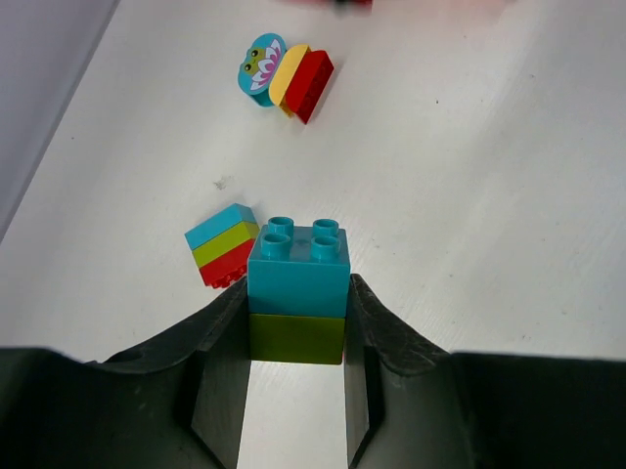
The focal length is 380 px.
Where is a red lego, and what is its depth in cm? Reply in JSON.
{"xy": [309, 80], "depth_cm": 35.2}
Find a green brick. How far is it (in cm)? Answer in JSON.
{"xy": [294, 339], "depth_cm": 12.6}
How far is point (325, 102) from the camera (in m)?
0.377
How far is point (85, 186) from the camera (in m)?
0.468
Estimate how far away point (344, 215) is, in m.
0.362
